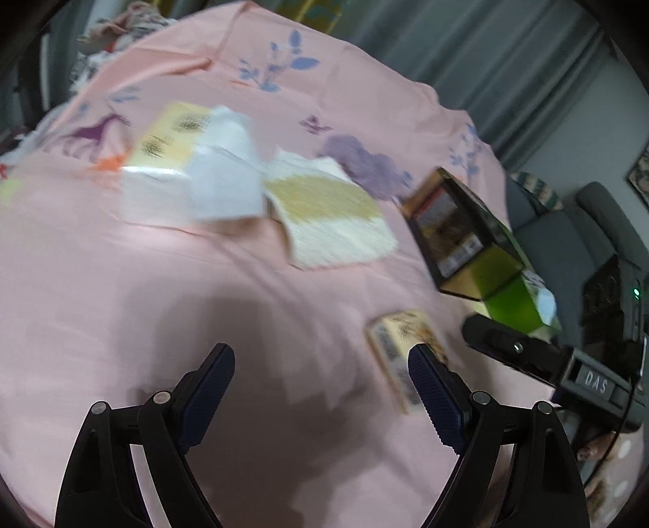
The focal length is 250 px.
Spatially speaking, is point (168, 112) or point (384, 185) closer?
point (168, 112)

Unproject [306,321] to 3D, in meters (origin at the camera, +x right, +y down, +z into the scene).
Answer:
(-0.010, 0.029, 0.165)

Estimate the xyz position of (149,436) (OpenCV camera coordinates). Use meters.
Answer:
(-0.049, 0.045, 0.047)

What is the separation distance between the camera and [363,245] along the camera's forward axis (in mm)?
209

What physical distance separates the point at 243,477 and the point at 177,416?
0.064m

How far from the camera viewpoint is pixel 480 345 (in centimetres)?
12.2

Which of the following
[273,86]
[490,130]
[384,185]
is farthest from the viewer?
[490,130]

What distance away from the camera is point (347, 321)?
18.2 centimetres

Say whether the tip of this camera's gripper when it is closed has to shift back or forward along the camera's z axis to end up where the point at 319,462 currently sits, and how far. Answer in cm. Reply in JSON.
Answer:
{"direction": "back", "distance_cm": 1.8}

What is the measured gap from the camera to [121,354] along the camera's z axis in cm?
9.5

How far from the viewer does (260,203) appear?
148mm

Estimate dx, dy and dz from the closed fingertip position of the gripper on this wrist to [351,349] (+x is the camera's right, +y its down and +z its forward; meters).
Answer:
(0.021, 0.015, 0.038)

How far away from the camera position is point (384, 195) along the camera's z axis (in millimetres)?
312

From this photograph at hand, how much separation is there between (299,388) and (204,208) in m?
0.112

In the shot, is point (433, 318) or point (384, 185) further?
point (384, 185)

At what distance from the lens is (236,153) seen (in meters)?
0.141

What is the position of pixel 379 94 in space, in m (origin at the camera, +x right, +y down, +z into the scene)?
(0.140, -0.439, 0.474)

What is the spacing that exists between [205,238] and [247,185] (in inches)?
2.16

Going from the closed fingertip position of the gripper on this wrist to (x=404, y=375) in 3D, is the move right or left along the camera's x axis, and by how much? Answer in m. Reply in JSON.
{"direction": "right", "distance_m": 0.056}

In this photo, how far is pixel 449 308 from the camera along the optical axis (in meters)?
0.261

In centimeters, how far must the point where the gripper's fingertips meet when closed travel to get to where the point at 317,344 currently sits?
3.0

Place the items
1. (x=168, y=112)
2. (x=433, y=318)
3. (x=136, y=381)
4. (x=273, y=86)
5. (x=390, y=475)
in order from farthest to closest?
(x=273, y=86), (x=433, y=318), (x=168, y=112), (x=390, y=475), (x=136, y=381)

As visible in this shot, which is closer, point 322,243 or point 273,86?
point 322,243

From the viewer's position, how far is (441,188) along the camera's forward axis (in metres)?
0.275

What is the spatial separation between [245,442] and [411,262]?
24.5 centimetres

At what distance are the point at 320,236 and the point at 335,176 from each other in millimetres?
104

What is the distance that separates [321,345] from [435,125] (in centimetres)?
67.6
